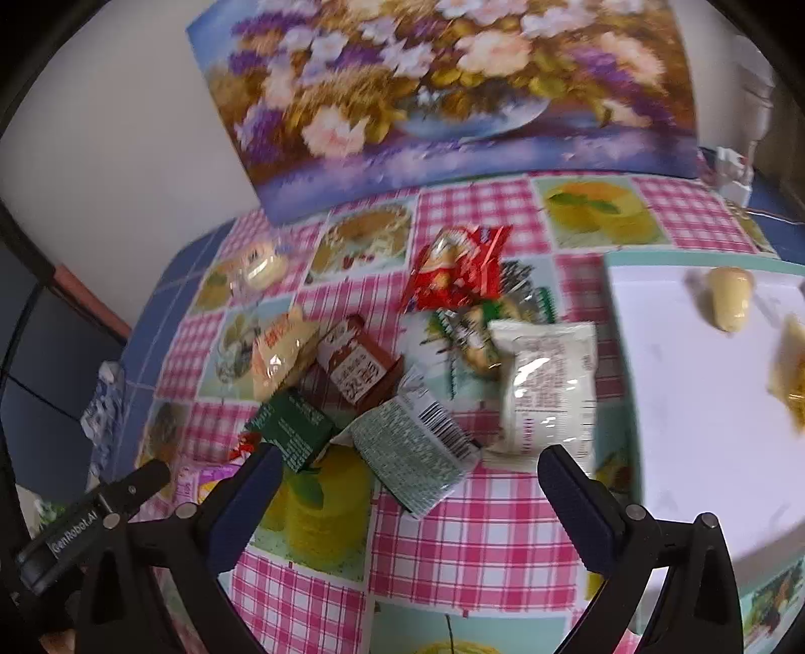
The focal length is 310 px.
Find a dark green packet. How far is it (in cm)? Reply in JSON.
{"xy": [286, 421], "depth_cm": 20.0}
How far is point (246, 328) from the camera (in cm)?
31.0
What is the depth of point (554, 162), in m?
0.265
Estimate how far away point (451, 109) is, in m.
0.250
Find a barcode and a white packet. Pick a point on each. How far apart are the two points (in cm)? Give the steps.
Barcode: pixel (434, 416), depth ~ 15.9 cm
White packet: pixel (549, 361), depth ~ 15.0 cm
Gap in the image plane ~ 6.7 cm
Depth gap = 15.9 - 15.0 = 0.9 cm
Distance = sqrt(gap in the image plane**2 + depth gap**2) = sqrt(6.7**2 + 0.9**2) = 6.8 cm
